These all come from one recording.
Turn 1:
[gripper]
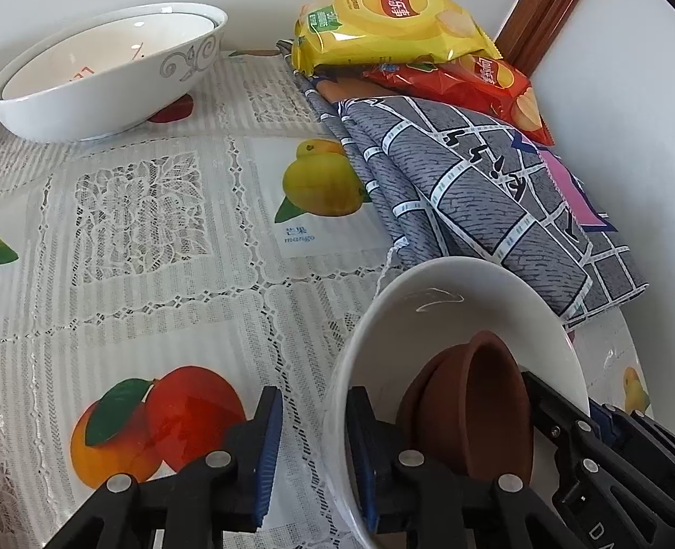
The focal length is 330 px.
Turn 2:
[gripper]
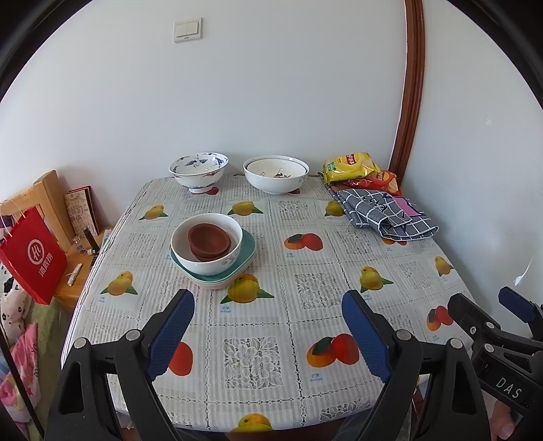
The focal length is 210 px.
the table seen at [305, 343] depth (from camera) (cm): 27.8
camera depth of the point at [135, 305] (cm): 29.8
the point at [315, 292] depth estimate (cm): 34.7
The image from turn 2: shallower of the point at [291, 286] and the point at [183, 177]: point at [291, 286]
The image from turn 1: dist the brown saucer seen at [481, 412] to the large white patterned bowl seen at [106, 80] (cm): 24.9
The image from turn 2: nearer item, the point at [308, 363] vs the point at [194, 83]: point at [308, 363]
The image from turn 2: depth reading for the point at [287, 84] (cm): 54.0
